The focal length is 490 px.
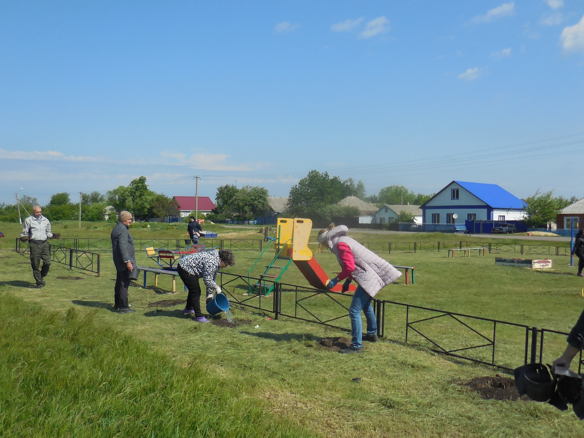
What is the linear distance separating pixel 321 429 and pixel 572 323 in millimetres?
7269

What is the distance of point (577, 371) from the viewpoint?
19.1 ft

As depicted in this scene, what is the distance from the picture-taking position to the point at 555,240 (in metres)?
38.8

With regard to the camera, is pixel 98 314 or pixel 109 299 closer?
pixel 98 314

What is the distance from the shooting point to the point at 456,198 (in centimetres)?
5892

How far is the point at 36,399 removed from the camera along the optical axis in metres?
3.84

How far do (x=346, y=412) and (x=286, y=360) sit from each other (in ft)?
6.01

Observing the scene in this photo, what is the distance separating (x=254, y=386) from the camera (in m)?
5.10

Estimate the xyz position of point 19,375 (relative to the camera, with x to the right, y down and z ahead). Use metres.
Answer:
(-2.38, 1.37, 4.32)

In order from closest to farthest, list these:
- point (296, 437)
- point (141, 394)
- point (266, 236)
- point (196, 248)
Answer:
point (296, 437)
point (141, 394)
point (196, 248)
point (266, 236)

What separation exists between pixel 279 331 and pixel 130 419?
4.54m

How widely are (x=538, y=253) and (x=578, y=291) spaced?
643 inches

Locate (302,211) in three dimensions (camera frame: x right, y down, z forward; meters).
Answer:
(1.79, -1.10, 77.08)

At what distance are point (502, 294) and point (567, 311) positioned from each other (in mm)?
2248

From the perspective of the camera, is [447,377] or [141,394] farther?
[447,377]

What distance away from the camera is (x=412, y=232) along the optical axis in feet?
185

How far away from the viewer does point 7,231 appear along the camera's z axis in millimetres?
42198

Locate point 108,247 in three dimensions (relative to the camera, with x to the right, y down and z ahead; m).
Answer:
(-10.60, 1.71, 28.73)

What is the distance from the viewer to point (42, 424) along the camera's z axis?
11.1ft

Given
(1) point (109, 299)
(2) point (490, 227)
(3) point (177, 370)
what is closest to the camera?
(3) point (177, 370)

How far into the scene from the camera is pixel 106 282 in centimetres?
1344

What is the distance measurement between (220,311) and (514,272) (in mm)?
13119
